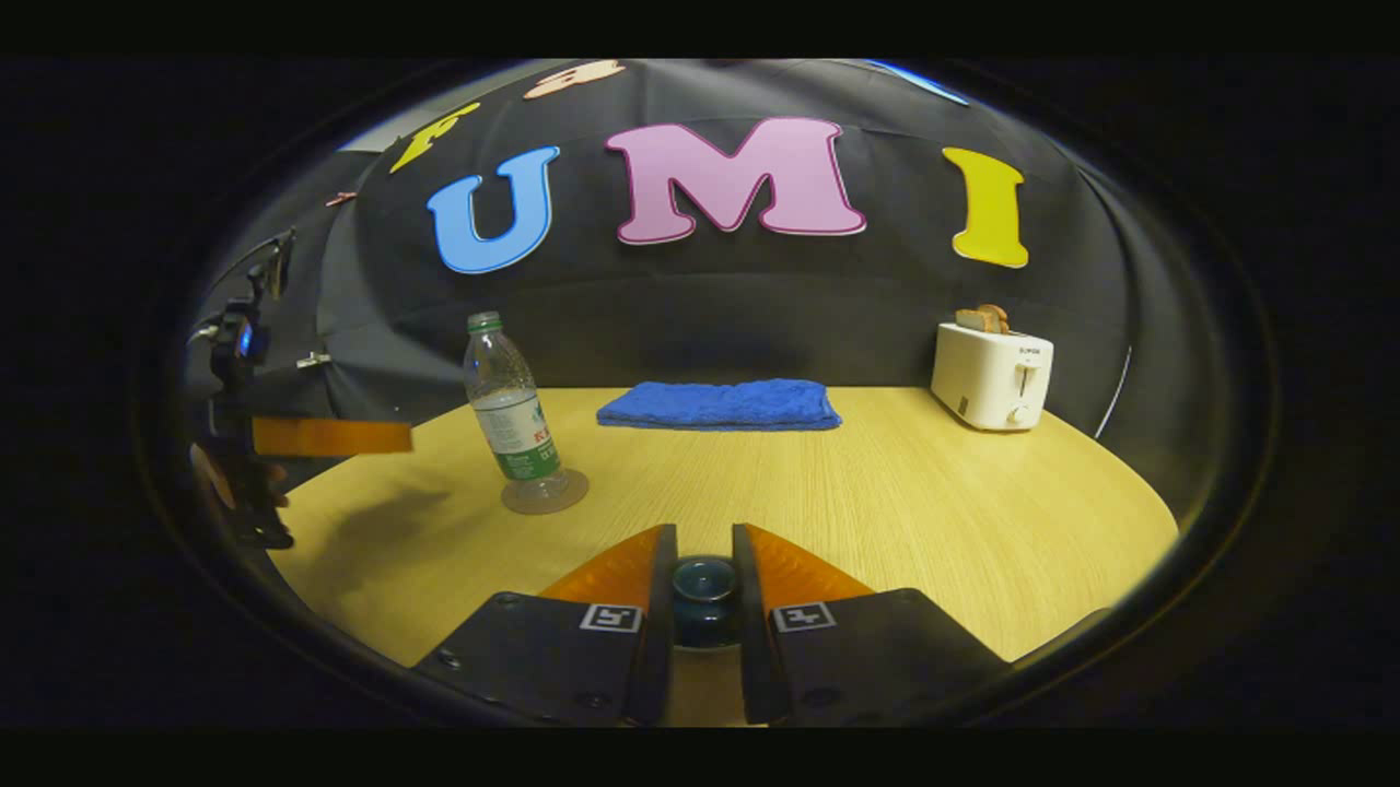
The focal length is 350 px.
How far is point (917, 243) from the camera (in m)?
0.45
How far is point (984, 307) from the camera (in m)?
0.42
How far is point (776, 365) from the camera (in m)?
0.63
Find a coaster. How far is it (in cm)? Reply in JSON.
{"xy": [522, 504], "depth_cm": 32.8}
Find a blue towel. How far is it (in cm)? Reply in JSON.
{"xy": [774, 406], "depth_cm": 53.7}
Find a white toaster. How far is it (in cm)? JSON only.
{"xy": [989, 364], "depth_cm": 35.4}
